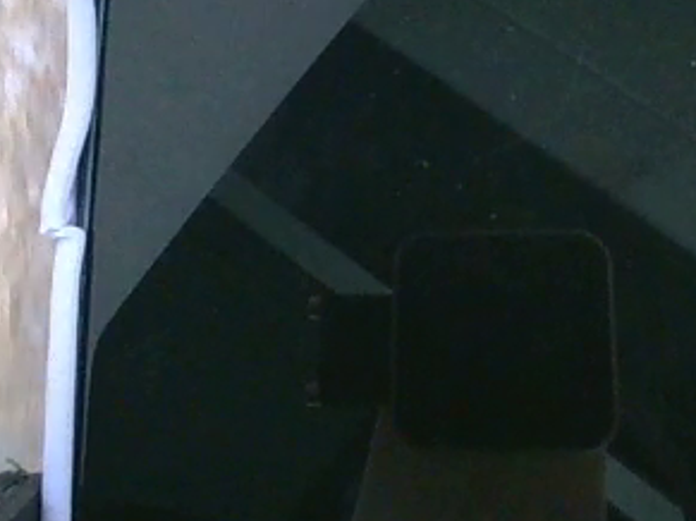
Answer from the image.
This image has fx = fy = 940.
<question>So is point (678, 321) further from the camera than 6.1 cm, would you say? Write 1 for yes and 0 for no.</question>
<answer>1</answer>
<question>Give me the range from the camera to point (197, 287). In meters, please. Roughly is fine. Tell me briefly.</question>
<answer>Point (197, 287) has a depth from the camera of 0.10 m.</answer>
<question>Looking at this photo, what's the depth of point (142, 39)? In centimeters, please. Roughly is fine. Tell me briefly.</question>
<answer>Point (142, 39) is at a depth of 10 cm.</answer>
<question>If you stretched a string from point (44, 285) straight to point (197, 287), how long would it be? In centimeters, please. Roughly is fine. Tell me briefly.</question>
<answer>The segment joining point (44, 285) and point (197, 287) has a length of 2 cm.</answer>
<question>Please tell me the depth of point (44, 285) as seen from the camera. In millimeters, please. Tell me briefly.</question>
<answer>Measured from the camera, point (44, 285) is 108 mm away.</answer>
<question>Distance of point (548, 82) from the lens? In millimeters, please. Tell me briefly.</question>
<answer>The estimated depth of point (548, 82) from the camera is 95 mm.</answer>
